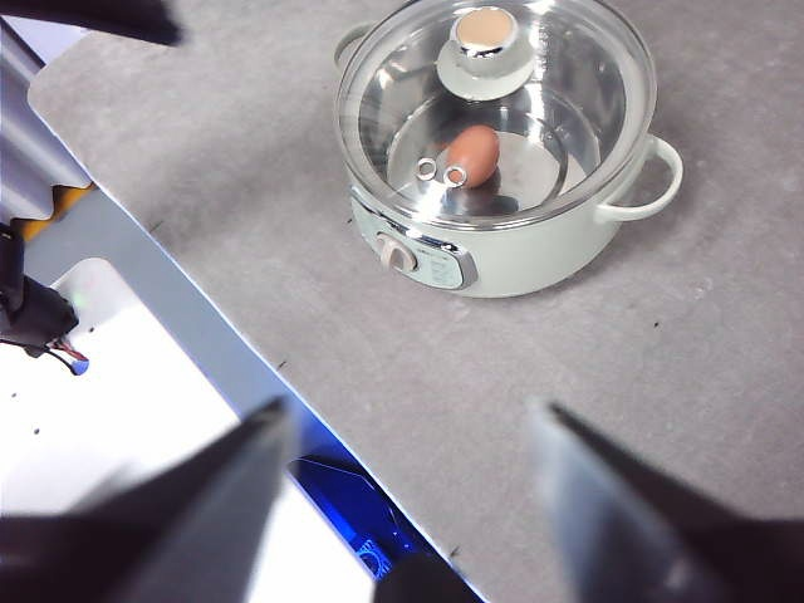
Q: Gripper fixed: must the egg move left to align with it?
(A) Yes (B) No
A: A
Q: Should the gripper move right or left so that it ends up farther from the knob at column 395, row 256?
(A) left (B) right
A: B
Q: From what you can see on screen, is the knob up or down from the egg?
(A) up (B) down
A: B
